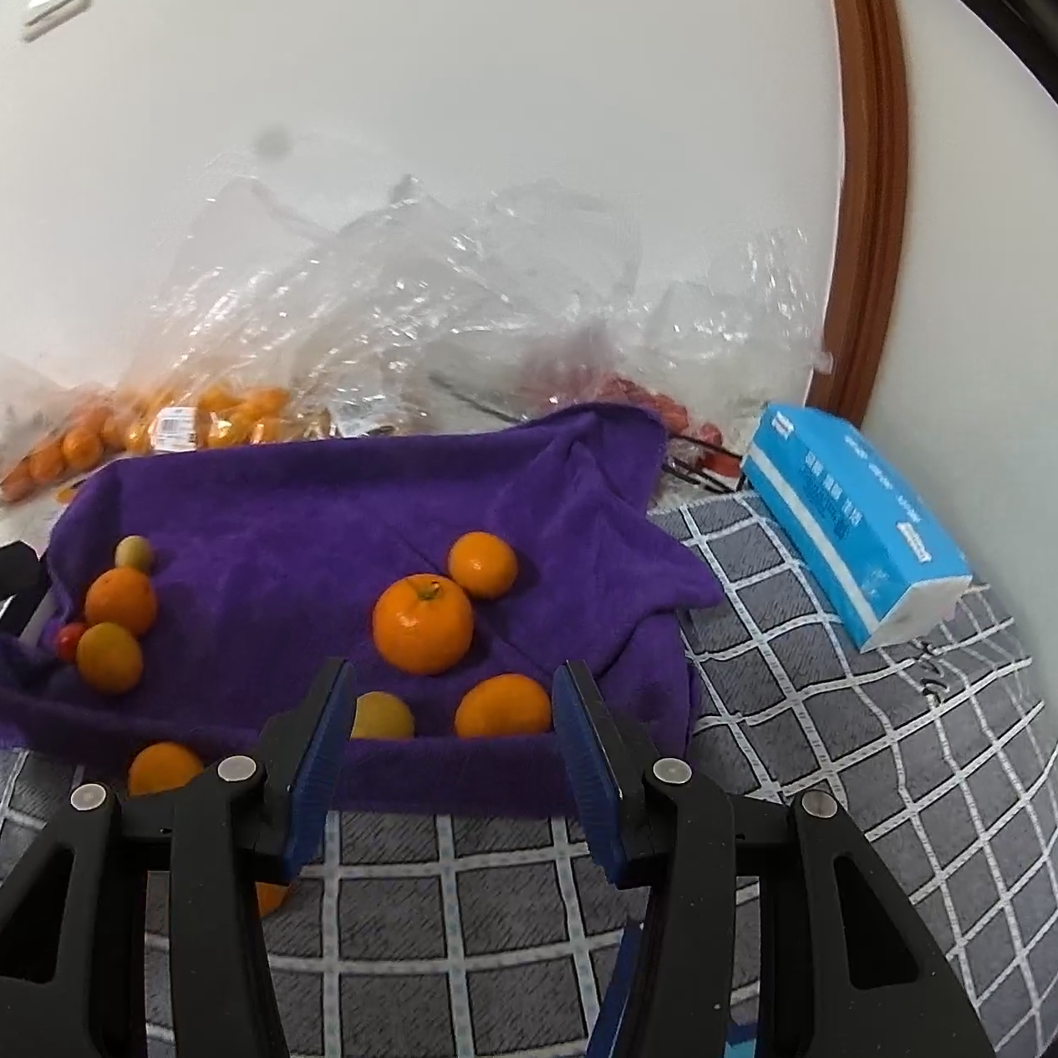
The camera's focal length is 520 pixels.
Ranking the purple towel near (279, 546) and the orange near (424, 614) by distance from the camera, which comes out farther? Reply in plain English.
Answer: Of the purple towel near (279, 546) and the orange near (424, 614), the one with the larger depth is the purple towel.
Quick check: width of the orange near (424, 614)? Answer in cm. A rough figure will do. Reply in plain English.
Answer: The orange near (424, 614) has a width of 4cm.
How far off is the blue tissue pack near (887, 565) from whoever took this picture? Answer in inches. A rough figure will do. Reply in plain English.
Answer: The range from the camera to the blue tissue pack near (887, 565) is 7in.
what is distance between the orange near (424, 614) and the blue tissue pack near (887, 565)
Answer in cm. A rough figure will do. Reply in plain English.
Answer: The estimated distance from the blue tissue pack near (887, 565) to the orange near (424, 614) is 22cm.
